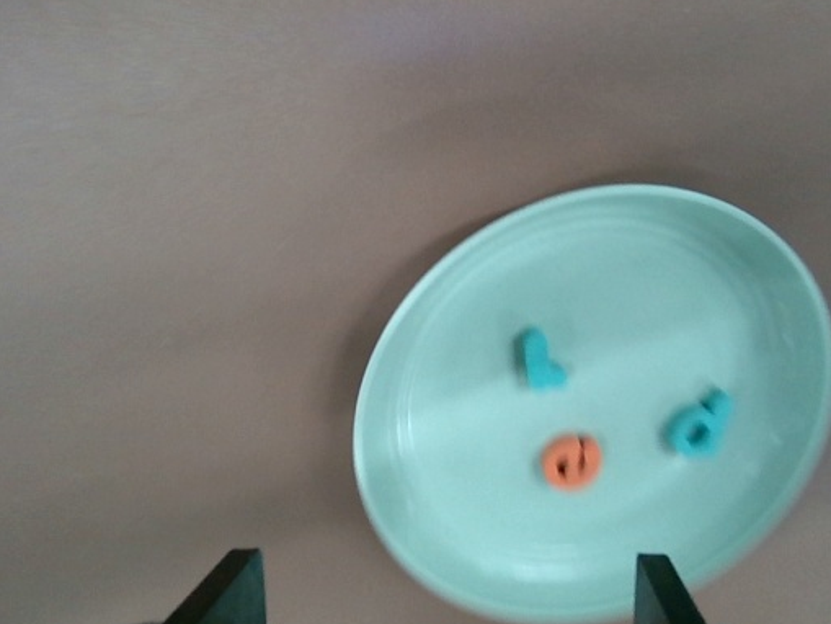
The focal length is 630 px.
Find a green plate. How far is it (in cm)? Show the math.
Pixel: (461, 417)
Edges: (361, 499), (827, 310)
Apparent size = √((827 - 361)² + (499 - 310)²) = 503 px
True size ≈ 19.8 cm
Distance = focal length · true size / apparent size = 630 · 19.8 / 503 = 24.8 cm
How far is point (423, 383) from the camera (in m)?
0.254
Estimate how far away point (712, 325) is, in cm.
26.8
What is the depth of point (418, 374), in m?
0.251
